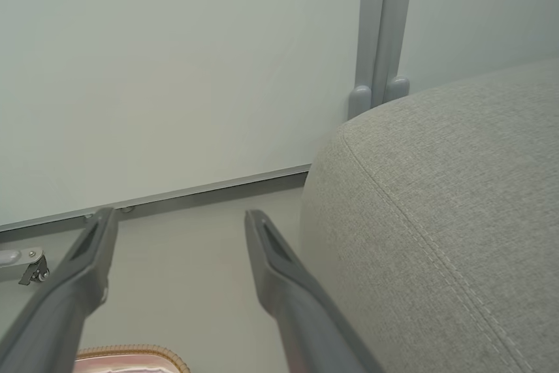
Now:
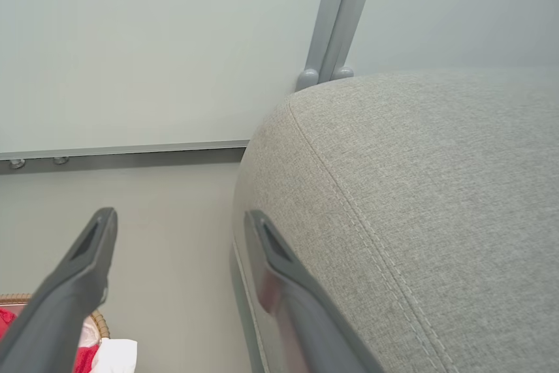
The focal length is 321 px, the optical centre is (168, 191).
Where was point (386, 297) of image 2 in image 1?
[479, 340]
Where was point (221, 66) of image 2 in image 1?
[267, 100]
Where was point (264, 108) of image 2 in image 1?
[319, 131]
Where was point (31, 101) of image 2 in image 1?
[96, 162]
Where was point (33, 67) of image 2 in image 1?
[95, 133]
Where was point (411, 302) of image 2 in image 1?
[507, 344]
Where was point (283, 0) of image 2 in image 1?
[319, 28]
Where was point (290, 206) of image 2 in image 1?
[361, 244]
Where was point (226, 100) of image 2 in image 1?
[278, 130]
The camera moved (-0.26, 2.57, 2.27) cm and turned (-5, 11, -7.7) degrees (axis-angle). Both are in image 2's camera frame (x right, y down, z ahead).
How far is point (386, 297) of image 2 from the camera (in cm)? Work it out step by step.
In image 1: (479, 340)
Lens distortion: too large to triangulate
Depth ~ 19.7 cm
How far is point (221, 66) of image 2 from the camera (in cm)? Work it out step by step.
In image 1: (267, 100)
Lens distortion: small
With the camera's turn undone = (267, 100) rotated by (5, -11, 7.7) degrees = (217, 84)
Shift in y = 84 - 66 = 18 px
Pixels from centre = 84 - 191 = -107 px
Depth = (focal length * move down - pixels from centre * move ahead) / shift = (321 * 2.57 - (-107) * 2.27) / 18 = (824.97 - (-242.89)) / 18 = 1067.86 / 18 = 59.3 cm
